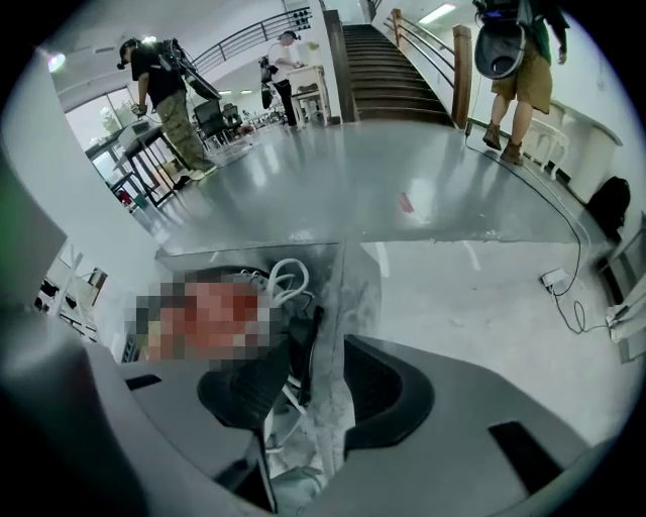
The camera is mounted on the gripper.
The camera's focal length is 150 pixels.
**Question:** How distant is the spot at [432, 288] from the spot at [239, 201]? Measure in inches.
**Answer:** Approx. 27 in.

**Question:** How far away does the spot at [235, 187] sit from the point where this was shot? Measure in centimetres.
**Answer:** Approx. 69 cm.

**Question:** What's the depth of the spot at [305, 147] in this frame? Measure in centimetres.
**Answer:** Approx. 86 cm.

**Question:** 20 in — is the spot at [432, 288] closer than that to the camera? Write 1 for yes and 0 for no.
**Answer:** 1

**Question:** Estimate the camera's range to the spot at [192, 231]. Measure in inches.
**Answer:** Approx. 21 in.

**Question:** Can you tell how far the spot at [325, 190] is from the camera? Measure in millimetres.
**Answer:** Approx. 468 mm.

